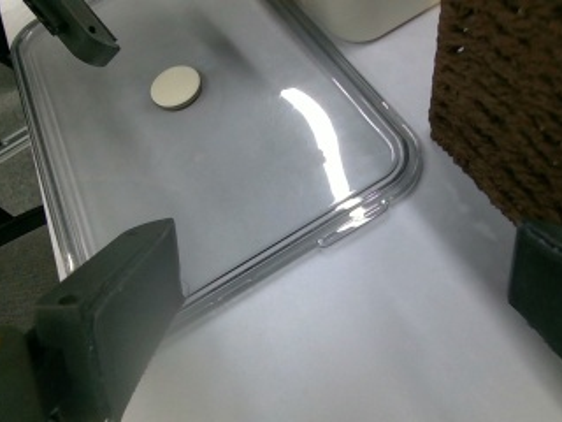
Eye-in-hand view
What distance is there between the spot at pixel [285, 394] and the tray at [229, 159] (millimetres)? Roughly 134 millimetres
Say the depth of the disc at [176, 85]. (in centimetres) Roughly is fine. Roughly 26 centimetres
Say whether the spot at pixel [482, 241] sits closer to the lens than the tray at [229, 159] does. Yep
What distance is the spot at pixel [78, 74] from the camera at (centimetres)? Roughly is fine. Roughly 30 centimetres
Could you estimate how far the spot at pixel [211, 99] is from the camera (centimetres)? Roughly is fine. Roughly 26 centimetres
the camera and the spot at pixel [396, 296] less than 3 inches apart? Nope
